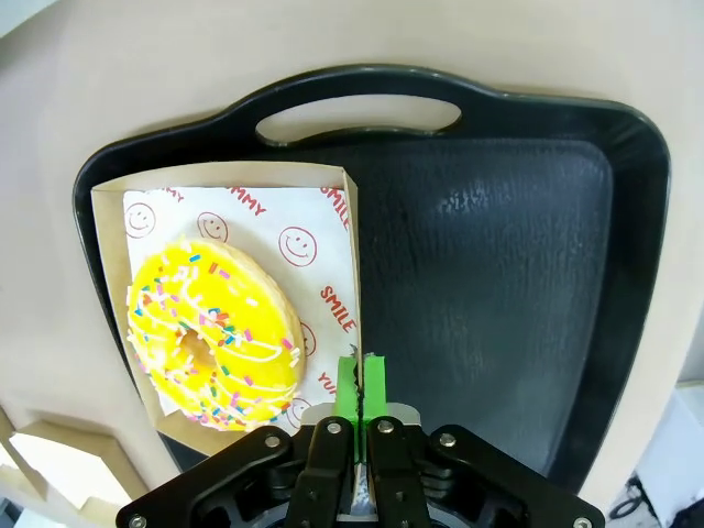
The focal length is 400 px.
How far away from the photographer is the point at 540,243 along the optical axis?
0.18 meters

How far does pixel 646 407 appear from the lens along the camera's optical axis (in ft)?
0.77

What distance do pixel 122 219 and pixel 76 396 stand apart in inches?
7.68

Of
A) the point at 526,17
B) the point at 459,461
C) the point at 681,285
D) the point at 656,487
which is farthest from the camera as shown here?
the point at 656,487

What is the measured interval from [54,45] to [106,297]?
5.79 inches

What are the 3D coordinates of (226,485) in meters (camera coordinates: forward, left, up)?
(0.081, 0.031, -0.050)

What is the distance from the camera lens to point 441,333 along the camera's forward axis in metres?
0.20

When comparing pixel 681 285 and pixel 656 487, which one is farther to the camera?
pixel 656 487

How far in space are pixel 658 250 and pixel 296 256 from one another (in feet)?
0.55

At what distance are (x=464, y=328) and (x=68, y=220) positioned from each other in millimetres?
235

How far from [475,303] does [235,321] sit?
0.12 m

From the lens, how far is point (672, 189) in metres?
0.17

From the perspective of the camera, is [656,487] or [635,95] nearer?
[635,95]

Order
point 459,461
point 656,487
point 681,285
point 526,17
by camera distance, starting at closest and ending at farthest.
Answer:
point 459,461, point 526,17, point 681,285, point 656,487

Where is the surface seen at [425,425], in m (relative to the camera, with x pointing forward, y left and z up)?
(0.233, -0.042, -0.094)

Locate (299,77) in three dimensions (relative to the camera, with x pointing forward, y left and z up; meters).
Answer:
(0.129, 0.020, 0.069)

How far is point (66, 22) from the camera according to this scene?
0.14m

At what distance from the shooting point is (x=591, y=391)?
0.689 ft

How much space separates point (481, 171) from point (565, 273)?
7.2 cm

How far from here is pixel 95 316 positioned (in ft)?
0.72

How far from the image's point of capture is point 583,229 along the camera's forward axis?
0.18 meters

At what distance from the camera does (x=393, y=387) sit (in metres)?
0.22
